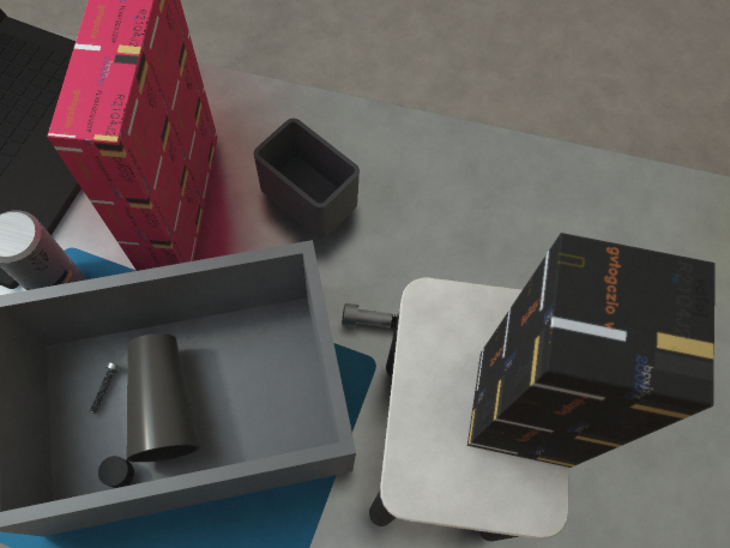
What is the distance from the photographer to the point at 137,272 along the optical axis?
2.107ft

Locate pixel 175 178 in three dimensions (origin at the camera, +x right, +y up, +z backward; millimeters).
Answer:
(-182, 92, -675)

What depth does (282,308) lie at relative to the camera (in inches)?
29.84

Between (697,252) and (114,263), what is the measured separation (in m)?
0.65

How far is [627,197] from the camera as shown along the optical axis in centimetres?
83.2

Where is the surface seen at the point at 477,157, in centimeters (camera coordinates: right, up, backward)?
(13.4, 13.9, -84.5)

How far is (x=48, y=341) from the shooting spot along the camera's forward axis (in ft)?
2.37

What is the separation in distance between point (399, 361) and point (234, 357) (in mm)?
262

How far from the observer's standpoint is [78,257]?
77.5 cm

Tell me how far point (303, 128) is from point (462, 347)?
343 millimetres

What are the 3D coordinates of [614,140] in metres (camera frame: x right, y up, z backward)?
(0.630, 0.336, -1.797)

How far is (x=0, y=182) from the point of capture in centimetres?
79.4

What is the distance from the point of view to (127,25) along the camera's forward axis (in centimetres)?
55.5

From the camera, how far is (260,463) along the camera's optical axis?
58.1cm

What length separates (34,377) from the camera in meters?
0.68

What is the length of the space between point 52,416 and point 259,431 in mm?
209
